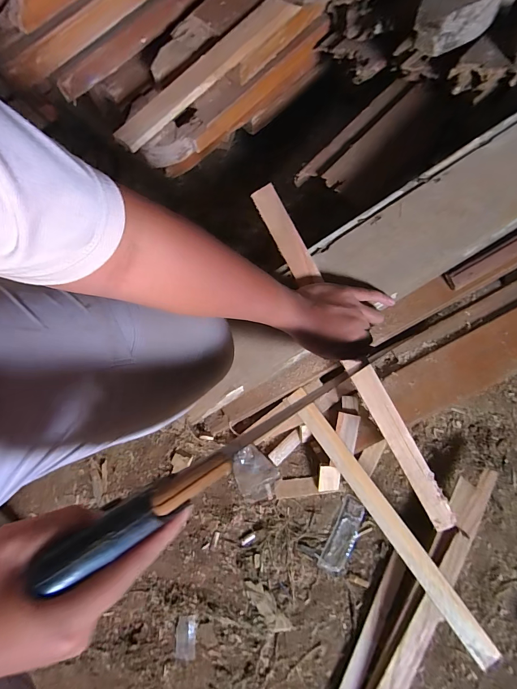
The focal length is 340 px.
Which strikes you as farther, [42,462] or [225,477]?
[225,477]

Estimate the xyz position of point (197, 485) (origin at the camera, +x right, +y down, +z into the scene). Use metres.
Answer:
(-0.048, 0.110, 0.264)

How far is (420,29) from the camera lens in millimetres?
449

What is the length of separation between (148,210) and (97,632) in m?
0.699

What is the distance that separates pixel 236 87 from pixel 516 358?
0.647 metres

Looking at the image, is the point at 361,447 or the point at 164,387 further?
the point at 361,447

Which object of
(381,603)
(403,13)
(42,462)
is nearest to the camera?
(42,462)

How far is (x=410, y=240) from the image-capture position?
47.7 centimetres

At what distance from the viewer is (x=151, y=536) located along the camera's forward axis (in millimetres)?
238

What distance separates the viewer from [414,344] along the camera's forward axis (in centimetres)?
58.4

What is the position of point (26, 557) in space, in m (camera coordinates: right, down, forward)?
(-0.139, 0.128, 0.202)

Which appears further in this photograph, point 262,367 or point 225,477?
point 225,477

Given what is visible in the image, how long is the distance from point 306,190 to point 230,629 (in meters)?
0.841

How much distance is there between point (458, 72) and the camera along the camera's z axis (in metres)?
0.487

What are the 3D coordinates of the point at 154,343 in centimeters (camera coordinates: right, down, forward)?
(-11.0, -0.1, 35.6)

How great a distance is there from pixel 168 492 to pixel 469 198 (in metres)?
0.517

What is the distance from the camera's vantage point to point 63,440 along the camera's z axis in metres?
0.358

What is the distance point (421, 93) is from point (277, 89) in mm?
262

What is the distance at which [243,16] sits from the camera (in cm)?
53.4

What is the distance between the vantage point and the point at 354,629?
57.5cm

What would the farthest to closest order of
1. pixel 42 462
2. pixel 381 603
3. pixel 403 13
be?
pixel 381 603 > pixel 403 13 > pixel 42 462

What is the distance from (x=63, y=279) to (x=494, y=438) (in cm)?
73.7

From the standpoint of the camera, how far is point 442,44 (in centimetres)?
45.8
